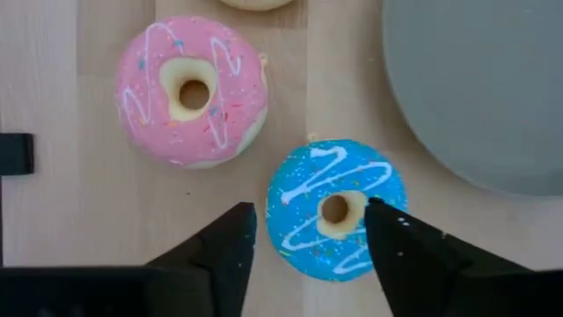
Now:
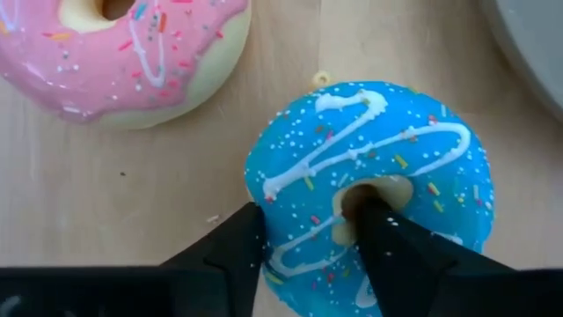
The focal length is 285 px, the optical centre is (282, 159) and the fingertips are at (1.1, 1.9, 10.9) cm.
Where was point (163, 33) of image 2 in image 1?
[226, 122]
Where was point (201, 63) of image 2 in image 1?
[244, 136]
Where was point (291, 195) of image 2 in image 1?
[296, 202]
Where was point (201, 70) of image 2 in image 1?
[244, 139]
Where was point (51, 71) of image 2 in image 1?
[166, 143]
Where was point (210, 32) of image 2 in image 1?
[250, 120]
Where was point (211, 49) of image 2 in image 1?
[249, 128]
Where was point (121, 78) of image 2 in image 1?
[203, 146]
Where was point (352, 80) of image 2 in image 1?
[329, 139]
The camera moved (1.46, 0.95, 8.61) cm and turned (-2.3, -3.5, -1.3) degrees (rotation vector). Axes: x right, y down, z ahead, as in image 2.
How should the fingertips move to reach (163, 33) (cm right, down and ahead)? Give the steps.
In image 1: (226, 122)
Lens distortion: small
With the camera's turn undone = (226, 122) rotated by (2.3, 3.5, 1.3) degrees = (245, 110)
Disparity in x = 245 - 163 = 82 px
Pixels from centre = 245 - 282 = -37 px
Depth = (focal length * move right - pixels from centre * move ahead) / disparity = (285 * 1.46 - (-37) * 8.61) / 82 = (416.1 - (-318.57)) / 82 = 734.67 / 82 = 9.0 cm
Right of the camera = (x - centre x) * depth / focal length = (163 - 282) * 9.0 / 285 = -3.8 cm
Down from the camera = (y - centre y) * depth / focal length = (33 - 159) * 9.0 / 285 = -4.0 cm
From the fingertips = (right, down, depth) - fingertips = (-3.8, -4.0, 9.0) - (1.1, 1.9, 10.9) = (-4.9, -5.9, -1.9) cm
Between the fingers? no
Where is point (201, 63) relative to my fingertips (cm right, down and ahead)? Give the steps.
In image 1: (244, 136)
Lens distortion: small
With the camera's turn undone = (244, 136) rotated by (2.3, 3.5, 1.3) degrees = (262, 124)
Disparity in x = 262 - 201 = 61 px
Pixels from centre = 262 - 282 = -20 px
Depth = (focal length * move right - pixels from centre * move ahead) / disparity = (285 * 1.46 - (-20) * 8.61) / 61 = (416.1 - (-172.2)) / 61 = 588.3 / 61 = 9.6 cm
Right of the camera = (x - centre x) * depth / focal length = (201 - 282) * 9.6 / 285 = -2.7 cm
Down from the camera = (y - centre y) * depth / focal length = (63 - 159) * 9.6 / 285 = -3.2 cm
From the fingertips = (right, down, depth) - fingertips = (-2.7, -3.2, 9.6) - (1.1, 1.9, 10.9) = (-3.8, -5.1, -1.3) cm
Between the fingers? no
